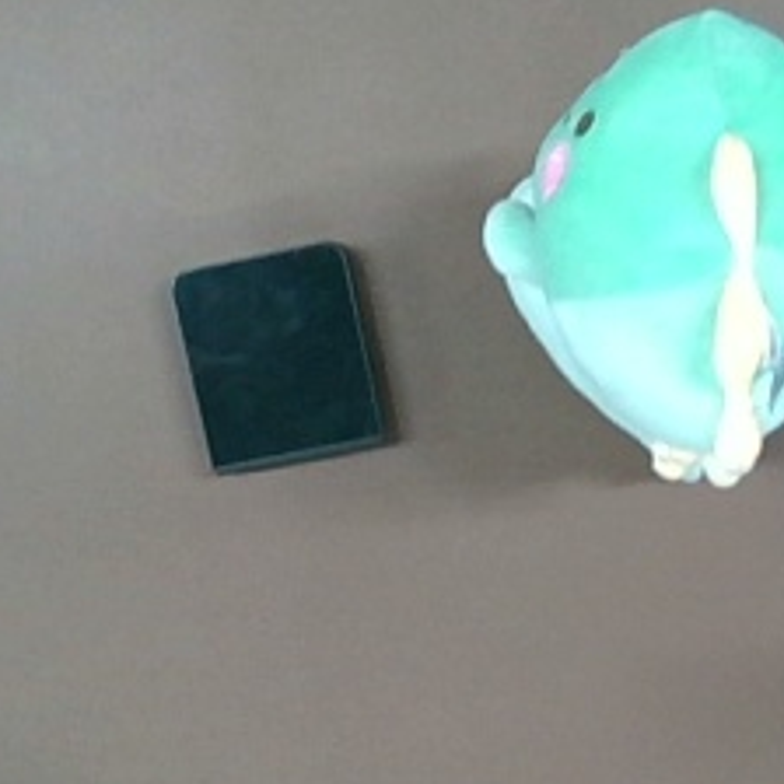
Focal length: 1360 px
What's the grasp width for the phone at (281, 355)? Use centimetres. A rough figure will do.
8 centimetres
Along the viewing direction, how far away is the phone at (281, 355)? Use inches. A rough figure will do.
The phone at (281, 355) sits about 22 inches away.
